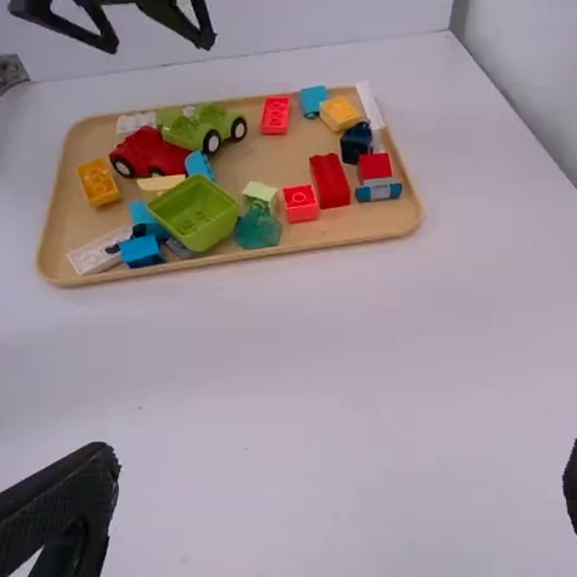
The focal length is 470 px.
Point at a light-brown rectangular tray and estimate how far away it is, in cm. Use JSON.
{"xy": [274, 161], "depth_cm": 54.3}
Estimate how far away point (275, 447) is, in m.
0.351
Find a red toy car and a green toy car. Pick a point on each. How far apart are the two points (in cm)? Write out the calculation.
Red toy car: pixel (143, 155), depth ~ 50.7 cm
Green toy car: pixel (202, 131), depth ~ 51.1 cm
Gap in the image plane ~ 6.8 cm
Depth gap = 51.1 - 50.7 = 0.4 cm
Distance = sqrt(gap in the image plane**2 + depth gap**2) = sqrt(6.8**2 + 0.4**2) = 6.8 cm
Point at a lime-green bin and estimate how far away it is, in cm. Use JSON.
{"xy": [197, 210], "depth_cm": 46.3}
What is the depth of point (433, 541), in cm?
31.4
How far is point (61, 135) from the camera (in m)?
0.581
